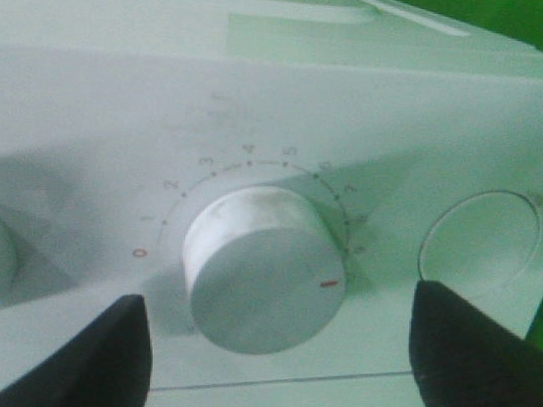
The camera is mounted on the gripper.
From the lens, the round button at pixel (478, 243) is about 5 inches away.
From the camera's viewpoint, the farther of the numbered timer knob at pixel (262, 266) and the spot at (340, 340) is the spot at (340, 340).
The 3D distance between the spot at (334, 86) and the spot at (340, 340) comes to 3 inches.
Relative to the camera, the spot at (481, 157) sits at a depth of 5 inches.
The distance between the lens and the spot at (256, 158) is 4 inches.
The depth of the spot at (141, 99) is 4 inches.
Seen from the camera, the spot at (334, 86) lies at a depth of 4 inches.
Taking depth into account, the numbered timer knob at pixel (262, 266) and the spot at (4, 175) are 2 inches apart.
